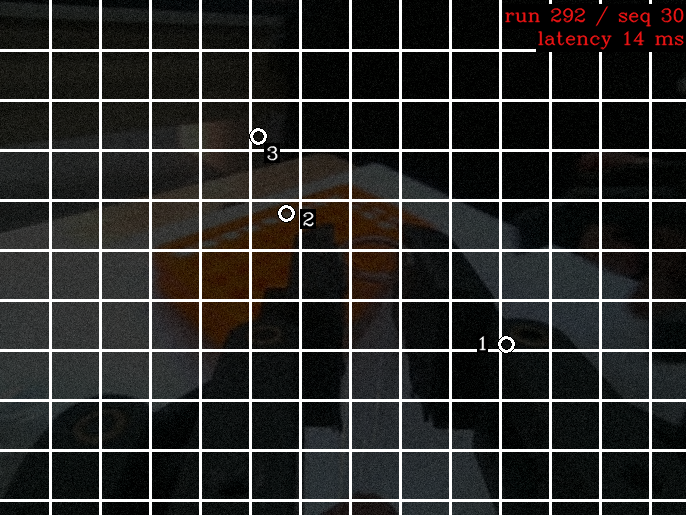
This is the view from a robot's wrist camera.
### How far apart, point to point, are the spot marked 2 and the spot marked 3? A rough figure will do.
5 ft

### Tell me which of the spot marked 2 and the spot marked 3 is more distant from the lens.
the spot marked 3

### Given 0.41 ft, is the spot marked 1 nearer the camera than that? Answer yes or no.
yes

